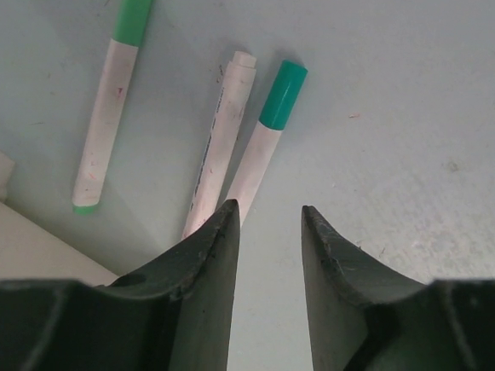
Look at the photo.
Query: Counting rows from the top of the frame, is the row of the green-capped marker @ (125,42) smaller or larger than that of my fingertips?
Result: Smaller.
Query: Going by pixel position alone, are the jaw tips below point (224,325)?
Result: No.
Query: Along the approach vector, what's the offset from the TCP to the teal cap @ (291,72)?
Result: 0.053 meters.
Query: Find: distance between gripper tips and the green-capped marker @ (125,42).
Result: 0.099 meters.
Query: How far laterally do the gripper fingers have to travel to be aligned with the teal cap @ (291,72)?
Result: 0.010 meters to the right.
